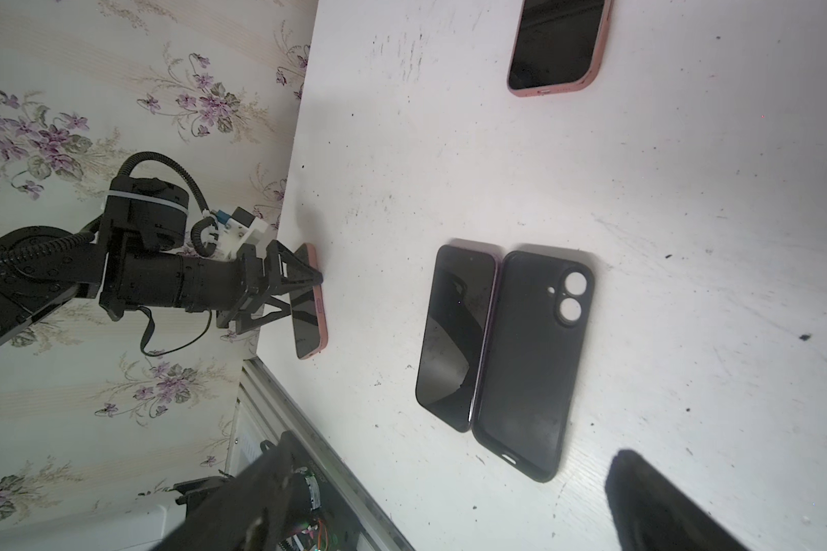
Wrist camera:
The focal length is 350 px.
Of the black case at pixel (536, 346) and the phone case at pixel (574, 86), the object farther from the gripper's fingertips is the phone case.
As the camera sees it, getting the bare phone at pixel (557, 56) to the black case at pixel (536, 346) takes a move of 0.6 inches left, 8.1 inches down and 0.0 inches back.
